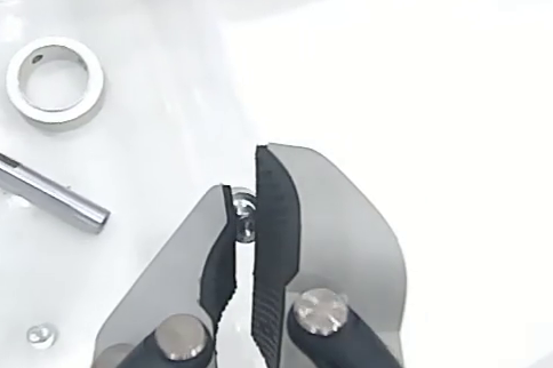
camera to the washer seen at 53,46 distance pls 0.300 m
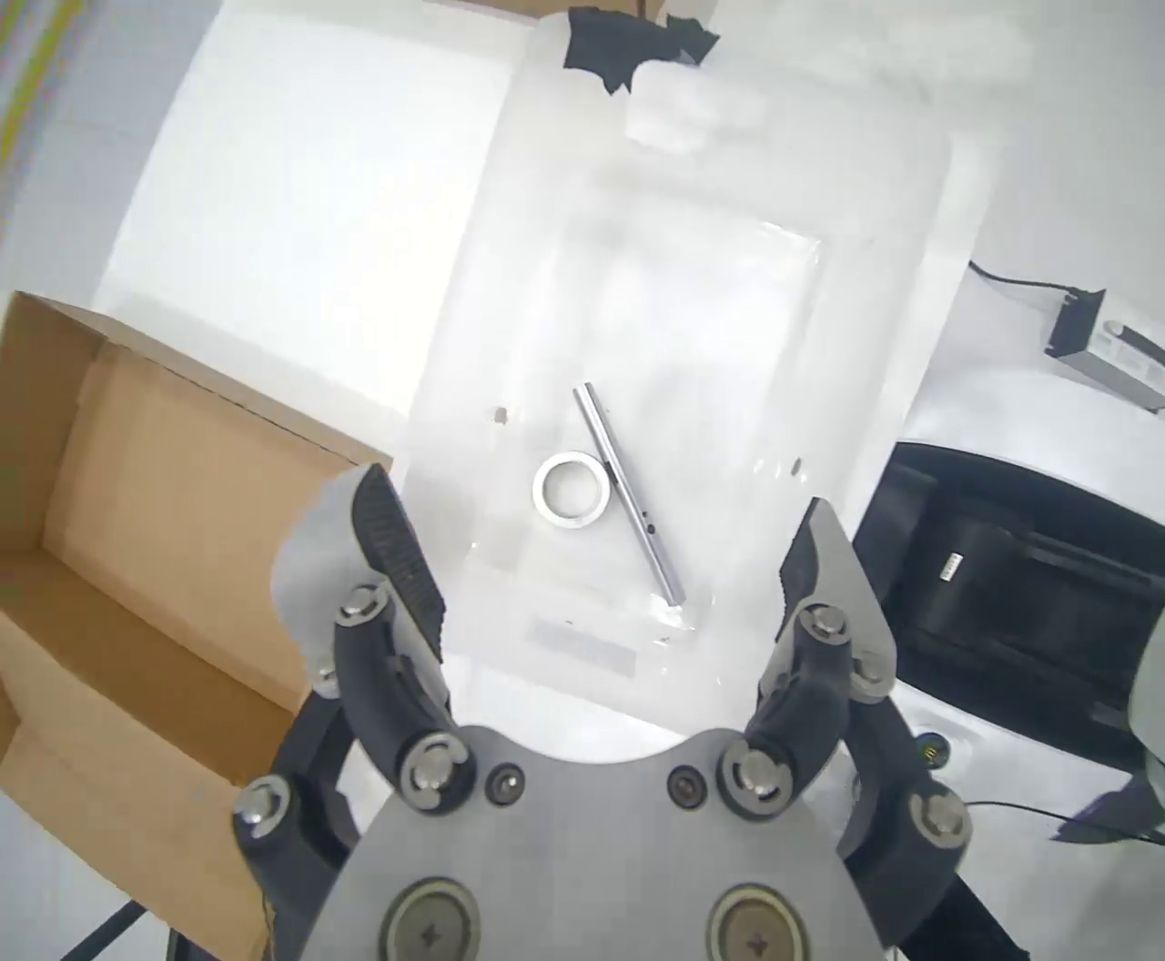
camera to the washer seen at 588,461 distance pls 0.288 m
